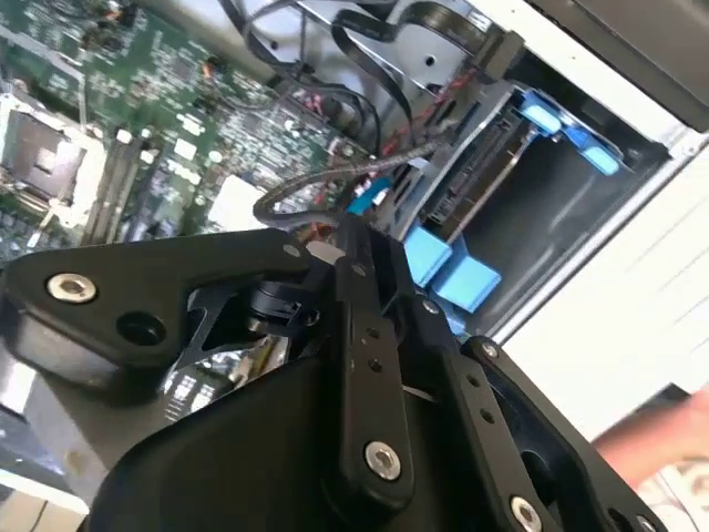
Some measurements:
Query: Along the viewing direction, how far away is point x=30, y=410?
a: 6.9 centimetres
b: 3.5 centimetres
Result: a
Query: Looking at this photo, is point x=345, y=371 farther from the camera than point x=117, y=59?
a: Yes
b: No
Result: b
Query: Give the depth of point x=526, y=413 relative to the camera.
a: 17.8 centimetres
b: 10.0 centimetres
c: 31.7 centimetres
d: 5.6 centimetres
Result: b
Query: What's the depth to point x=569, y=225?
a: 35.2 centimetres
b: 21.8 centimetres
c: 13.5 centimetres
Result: b
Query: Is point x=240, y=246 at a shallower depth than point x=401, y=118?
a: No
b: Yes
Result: b
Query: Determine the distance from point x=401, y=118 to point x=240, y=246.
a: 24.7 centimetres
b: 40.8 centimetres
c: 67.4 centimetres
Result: a
